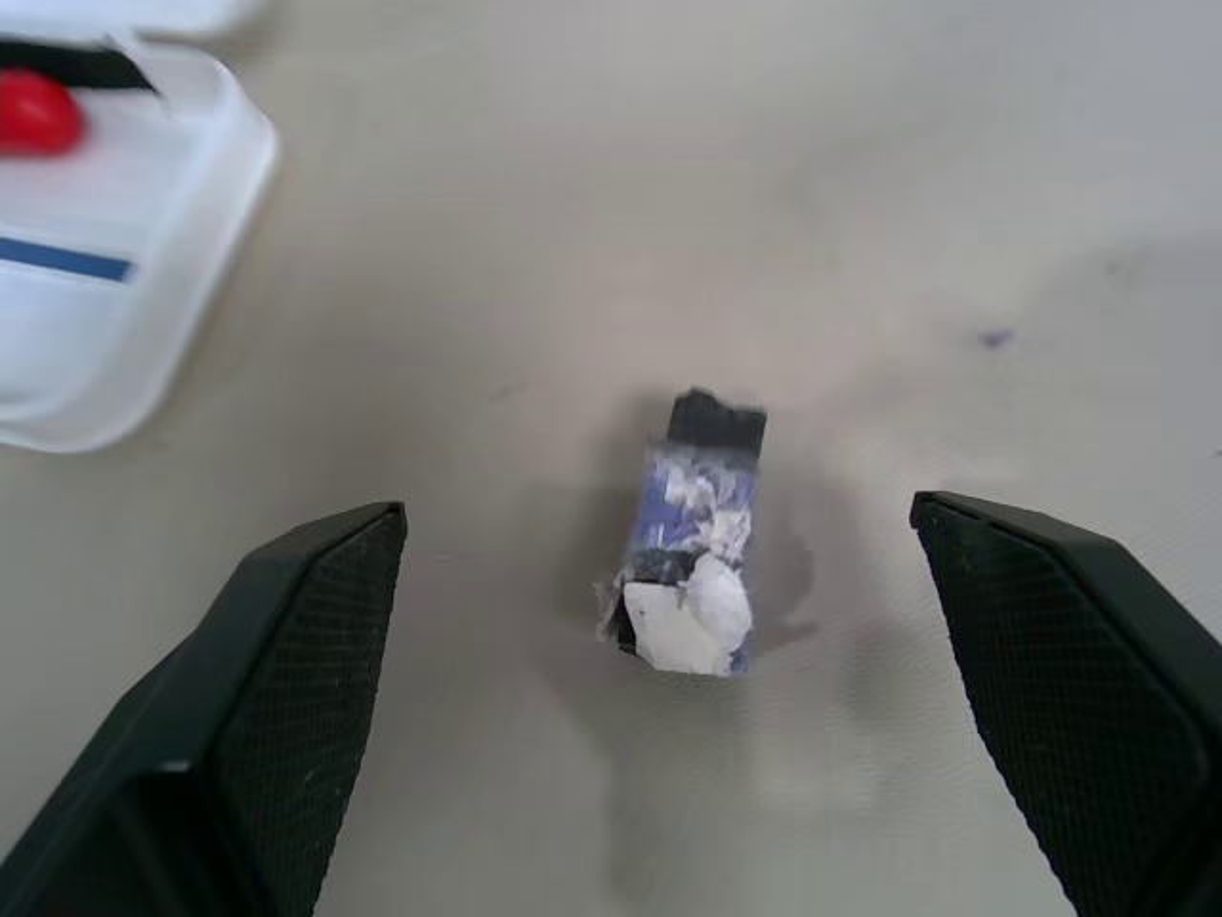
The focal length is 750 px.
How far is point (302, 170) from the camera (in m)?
0.177
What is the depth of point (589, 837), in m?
0.115
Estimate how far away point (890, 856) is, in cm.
10.9
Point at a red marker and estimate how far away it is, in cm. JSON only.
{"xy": [41, 113], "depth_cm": 17.2}
